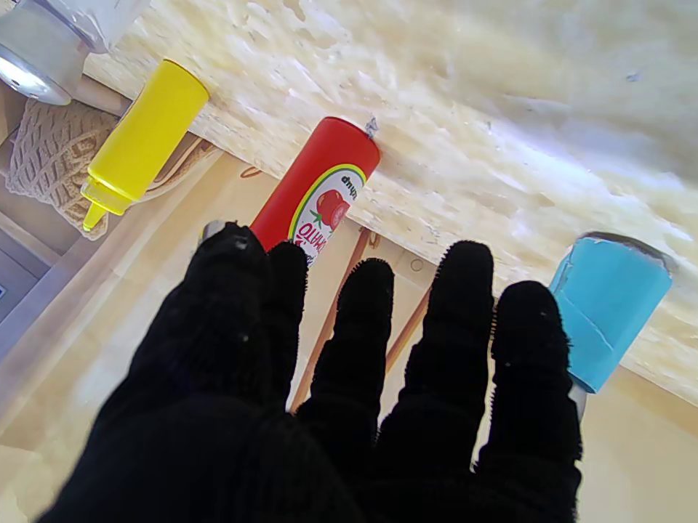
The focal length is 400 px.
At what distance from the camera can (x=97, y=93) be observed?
568mm

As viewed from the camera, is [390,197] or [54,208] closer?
[390,197]

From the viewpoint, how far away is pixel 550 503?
9.6 centimetres

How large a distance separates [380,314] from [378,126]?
0.126m

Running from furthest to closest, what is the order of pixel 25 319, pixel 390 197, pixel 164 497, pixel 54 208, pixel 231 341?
pixel 54 208 > pixel 25 319 > pixel 390 197 > pixel 231 341 > pixel 164 497

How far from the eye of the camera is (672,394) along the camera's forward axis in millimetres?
396

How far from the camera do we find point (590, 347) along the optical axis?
0.196 meters

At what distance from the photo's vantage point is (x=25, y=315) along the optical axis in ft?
1.501

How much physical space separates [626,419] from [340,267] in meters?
0.317

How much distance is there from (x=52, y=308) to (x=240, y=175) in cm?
29.3

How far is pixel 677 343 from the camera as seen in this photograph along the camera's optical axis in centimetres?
27.7

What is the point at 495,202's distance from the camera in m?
0.233

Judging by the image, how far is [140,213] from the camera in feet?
1.618

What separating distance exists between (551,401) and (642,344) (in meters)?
0.258

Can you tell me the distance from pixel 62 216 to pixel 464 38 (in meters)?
0.565

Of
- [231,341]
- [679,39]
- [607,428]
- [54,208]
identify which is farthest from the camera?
[54,208]

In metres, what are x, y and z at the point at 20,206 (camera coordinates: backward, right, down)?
(-0.507, -0.462, -0.078)

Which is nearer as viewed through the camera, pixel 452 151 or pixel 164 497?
pixel 164 497

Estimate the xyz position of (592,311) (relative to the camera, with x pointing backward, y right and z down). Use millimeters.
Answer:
(-200, 113, 24)

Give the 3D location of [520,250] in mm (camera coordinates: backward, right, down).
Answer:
(-278, 112, -7)

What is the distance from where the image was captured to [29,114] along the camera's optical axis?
55.4 centimetres

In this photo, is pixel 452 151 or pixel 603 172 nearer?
pixel 603 172

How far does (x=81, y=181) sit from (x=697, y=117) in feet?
2.087
